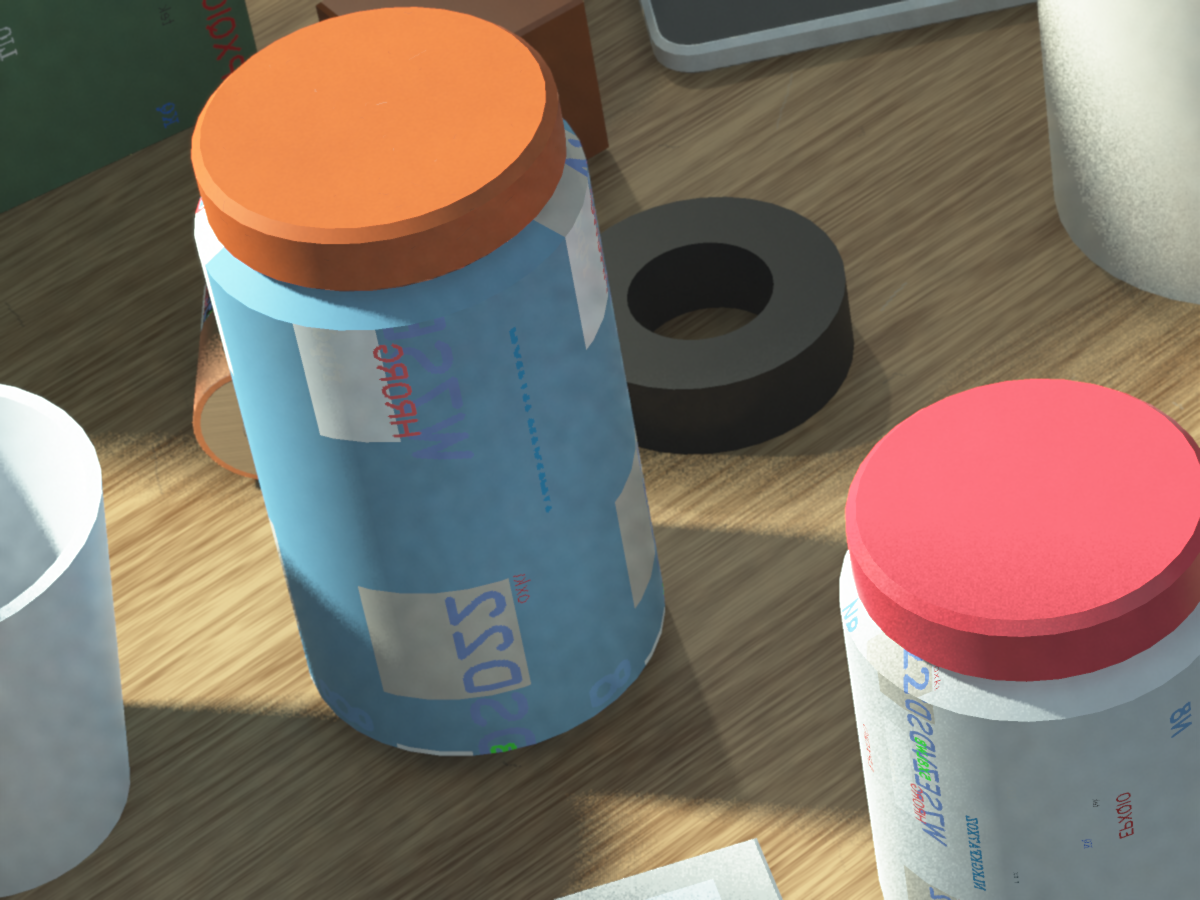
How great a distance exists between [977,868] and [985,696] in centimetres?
4.3

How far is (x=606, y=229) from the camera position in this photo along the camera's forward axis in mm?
979

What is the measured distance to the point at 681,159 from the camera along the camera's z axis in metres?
0.99

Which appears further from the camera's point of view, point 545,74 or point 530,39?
point 530,39

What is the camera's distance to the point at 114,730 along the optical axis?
0.85 meters

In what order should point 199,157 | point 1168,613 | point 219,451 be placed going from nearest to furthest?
point 1168,613 < point 199,157 < point 219,451

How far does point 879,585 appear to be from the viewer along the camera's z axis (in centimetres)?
74.4

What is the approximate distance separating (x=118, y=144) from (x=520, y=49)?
0.785 ft

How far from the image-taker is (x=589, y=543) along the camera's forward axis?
0.83m

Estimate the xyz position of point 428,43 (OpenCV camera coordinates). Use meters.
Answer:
(-0.032, -0.076, 0.807)

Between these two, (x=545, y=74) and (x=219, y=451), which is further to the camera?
(x=219, y=451)

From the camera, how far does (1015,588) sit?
0.74 m

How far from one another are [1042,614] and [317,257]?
14.7 centimetres

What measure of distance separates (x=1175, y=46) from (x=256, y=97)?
0.20m

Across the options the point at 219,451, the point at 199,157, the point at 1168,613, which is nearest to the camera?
the point at 1168,613

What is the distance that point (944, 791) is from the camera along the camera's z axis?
0.76 meters

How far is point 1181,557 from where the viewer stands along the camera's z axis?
737 millimetres

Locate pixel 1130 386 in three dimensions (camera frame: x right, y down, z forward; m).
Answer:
(0.113, -0.014, 0.917)

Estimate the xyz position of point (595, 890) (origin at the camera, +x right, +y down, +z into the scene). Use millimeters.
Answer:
(-1, 81, 796)

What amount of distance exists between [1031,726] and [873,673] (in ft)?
0.10

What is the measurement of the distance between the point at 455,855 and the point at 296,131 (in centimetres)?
15.0

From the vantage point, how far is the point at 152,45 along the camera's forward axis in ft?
3.31
